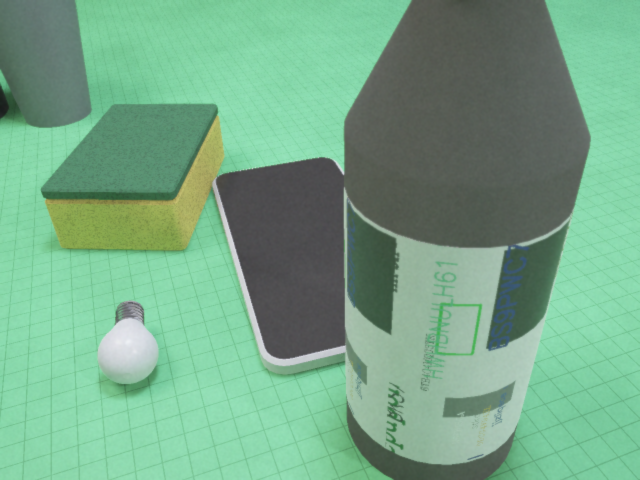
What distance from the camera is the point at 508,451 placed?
202 mm

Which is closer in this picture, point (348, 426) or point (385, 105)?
point (385, 105)

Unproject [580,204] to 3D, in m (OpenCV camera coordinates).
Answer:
(0.144, -0.020, 0.329)

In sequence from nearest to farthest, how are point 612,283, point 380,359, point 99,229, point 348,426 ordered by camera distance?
point 380,359
point 348,426
point 612,283
point 99,229

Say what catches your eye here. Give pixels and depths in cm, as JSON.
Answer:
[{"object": "bulb", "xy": [128, 346], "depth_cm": 22.4}]

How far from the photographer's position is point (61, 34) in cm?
40.1

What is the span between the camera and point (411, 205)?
0.135 meters

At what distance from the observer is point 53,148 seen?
406 millimetres

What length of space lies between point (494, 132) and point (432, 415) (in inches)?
3.47

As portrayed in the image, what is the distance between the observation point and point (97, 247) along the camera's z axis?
30.6 cm

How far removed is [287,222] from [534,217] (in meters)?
0.187

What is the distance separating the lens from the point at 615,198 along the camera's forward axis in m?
0.333

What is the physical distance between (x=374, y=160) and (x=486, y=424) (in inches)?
3.62

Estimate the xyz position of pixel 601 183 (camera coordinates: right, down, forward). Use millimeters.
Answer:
(164, -33, 346)

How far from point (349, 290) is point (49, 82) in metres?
0.332

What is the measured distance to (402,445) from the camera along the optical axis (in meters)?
0.186

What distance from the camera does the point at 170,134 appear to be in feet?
1.090

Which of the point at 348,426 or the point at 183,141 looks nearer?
the point at 348,426
